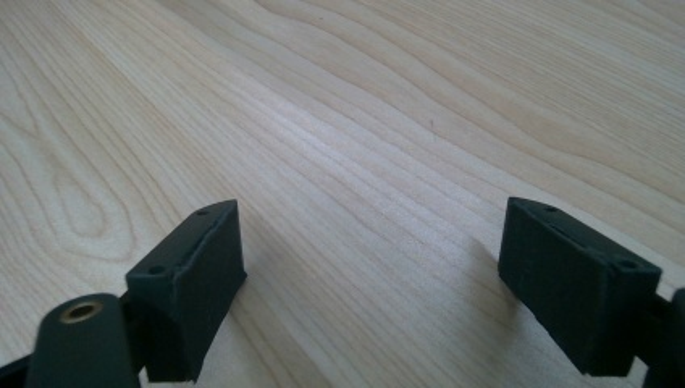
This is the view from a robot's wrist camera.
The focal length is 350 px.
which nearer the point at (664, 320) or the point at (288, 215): the point at (664, 320)
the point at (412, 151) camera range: 12.5 cm
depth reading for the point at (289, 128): 13.0 cm
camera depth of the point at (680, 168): 12.1 cm
